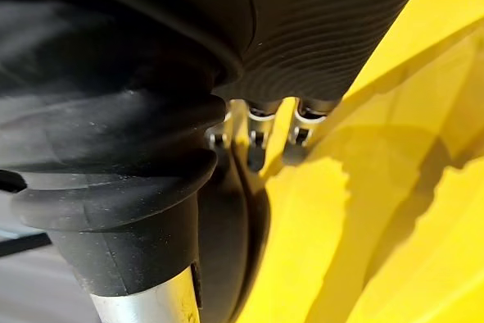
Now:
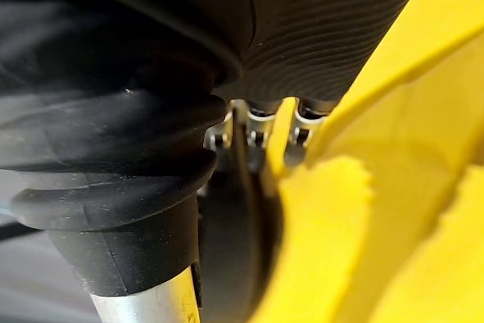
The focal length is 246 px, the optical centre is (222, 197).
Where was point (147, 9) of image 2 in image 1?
on the gripper
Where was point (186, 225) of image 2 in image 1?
on the gripper
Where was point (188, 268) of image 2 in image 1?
on the gripper
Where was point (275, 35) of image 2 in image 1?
on the gripper
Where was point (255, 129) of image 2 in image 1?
on the gripper
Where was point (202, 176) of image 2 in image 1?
on the gripper
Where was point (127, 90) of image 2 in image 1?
on the gripper
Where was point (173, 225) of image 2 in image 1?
on the gripper
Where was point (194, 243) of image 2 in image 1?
on the gripper
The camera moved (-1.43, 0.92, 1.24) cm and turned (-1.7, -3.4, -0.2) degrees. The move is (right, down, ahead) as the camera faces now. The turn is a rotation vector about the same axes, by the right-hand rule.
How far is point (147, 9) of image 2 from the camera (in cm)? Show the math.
Match in image 1: it moves with the camera, so can't triangulate
Depth by eye ≈ 4.3 cm
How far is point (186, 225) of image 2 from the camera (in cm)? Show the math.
Match in image 1: it moves with the camera, so can't triangulate
Depth by eye ≈ 7.3 cm
